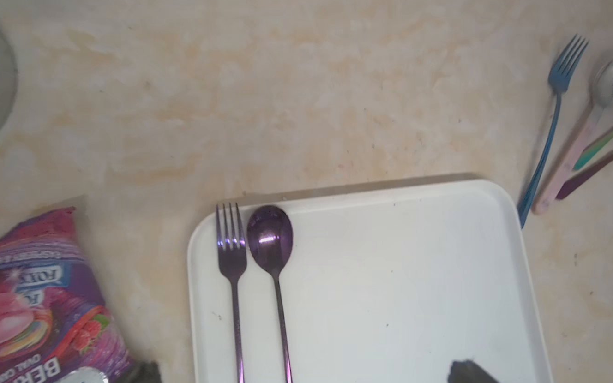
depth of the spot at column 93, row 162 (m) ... 0.26
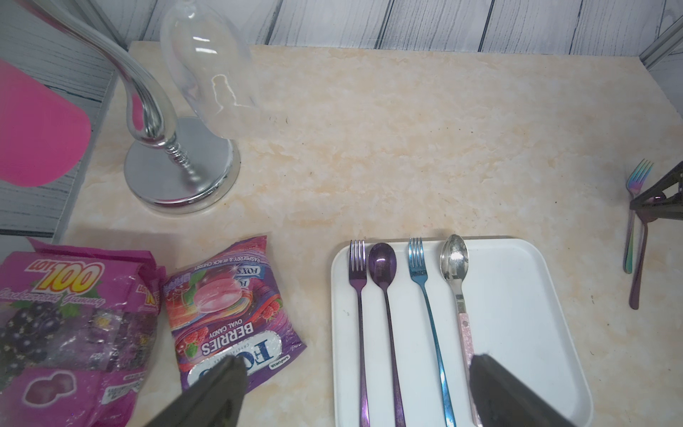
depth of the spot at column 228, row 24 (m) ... 0.19
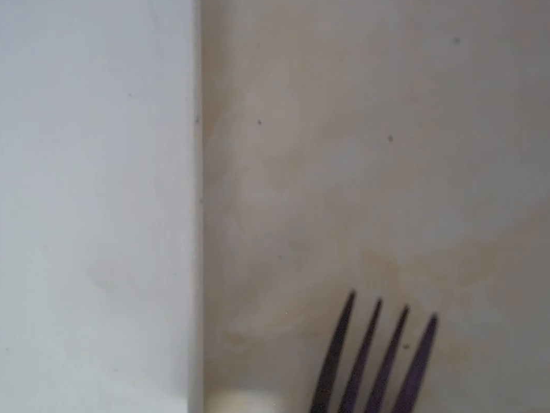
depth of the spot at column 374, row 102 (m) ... 0.09
